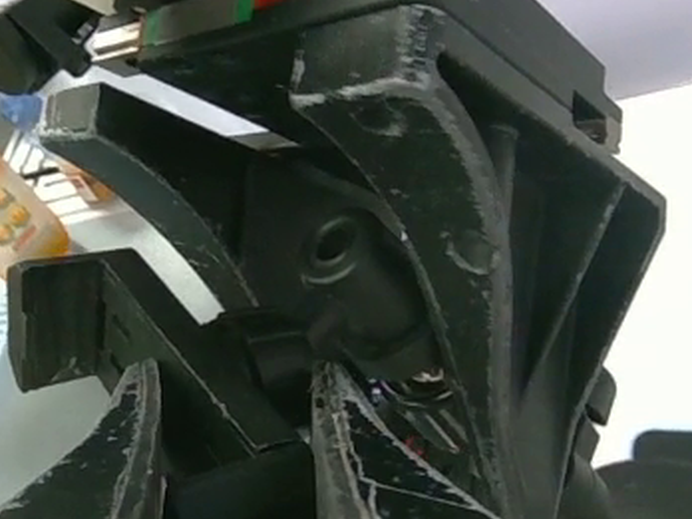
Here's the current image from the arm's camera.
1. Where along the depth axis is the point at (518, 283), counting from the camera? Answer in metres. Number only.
0.167
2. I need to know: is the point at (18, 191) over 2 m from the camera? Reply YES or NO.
NO.
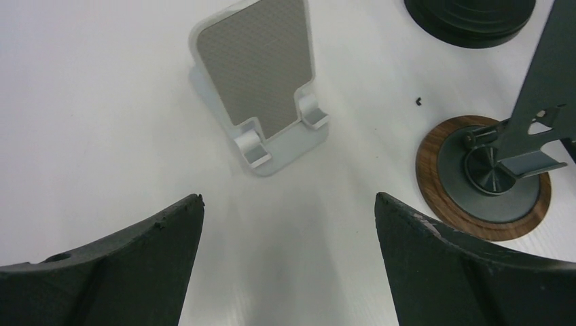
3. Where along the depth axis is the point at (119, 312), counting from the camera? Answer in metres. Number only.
0.075
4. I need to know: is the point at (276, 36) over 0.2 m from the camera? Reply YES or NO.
NO.
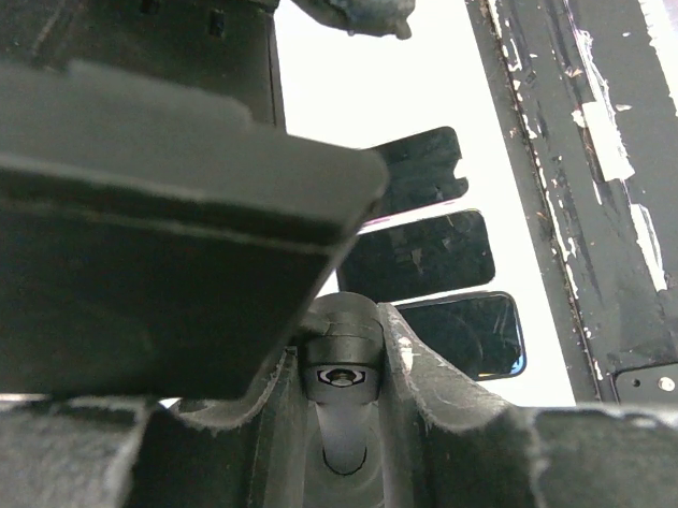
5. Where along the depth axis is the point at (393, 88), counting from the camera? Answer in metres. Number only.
0.452
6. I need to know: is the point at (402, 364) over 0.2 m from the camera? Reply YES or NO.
NO.
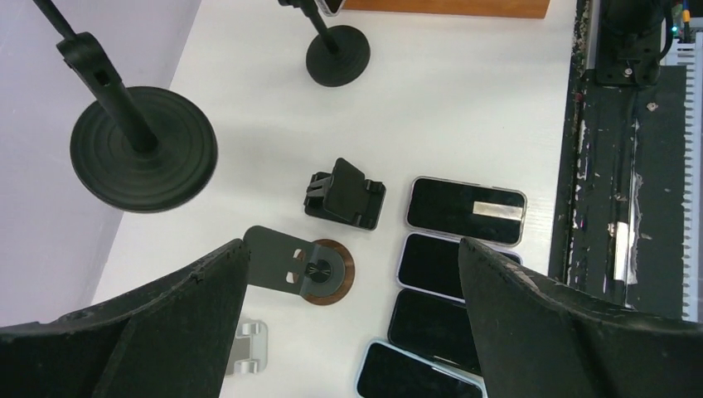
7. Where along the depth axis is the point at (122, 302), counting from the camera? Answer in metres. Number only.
0.083
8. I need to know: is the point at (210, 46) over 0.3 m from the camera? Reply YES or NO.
YES.
